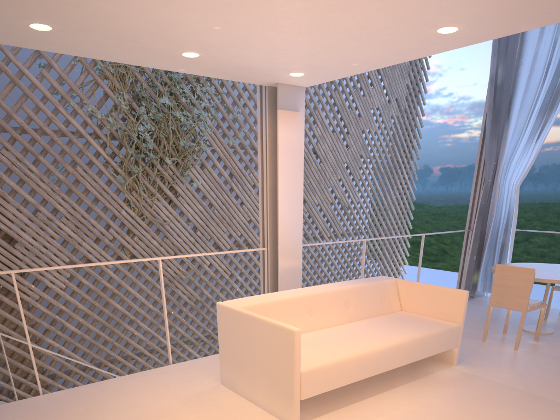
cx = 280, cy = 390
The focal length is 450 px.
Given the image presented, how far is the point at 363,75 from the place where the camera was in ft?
14.4

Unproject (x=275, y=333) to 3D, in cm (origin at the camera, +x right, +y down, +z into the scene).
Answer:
(-1, -19, 150)

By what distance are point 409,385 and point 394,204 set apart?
14.0 ft

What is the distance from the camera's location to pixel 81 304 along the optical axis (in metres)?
3.14

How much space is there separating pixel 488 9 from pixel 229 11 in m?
0.65

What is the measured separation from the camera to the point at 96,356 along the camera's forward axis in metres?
3.32

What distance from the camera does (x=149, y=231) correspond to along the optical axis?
3.33m

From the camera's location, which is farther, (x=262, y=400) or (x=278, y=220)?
(x=278, y=220)

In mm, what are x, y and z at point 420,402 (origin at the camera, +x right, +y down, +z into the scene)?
(544, 44, 1739)

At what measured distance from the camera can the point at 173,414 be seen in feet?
5.40

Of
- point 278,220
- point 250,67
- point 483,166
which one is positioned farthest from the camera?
point 483,166

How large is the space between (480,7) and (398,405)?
117 cm

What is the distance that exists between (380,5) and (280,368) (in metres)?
1.00

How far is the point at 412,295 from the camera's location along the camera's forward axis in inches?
85.5

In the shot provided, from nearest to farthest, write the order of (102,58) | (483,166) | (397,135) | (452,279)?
(102,58)
(483,166)
(397,135)
(452,279)

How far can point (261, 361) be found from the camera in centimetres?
161

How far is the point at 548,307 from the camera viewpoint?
110 inches

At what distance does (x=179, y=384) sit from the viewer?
190cm

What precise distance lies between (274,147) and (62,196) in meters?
1.57

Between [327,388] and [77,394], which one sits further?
[77,394]

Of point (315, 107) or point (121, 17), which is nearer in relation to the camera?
point (121, 17)

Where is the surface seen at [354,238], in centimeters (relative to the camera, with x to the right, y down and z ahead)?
(83, -169, 499)

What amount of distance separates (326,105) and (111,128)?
2155mm
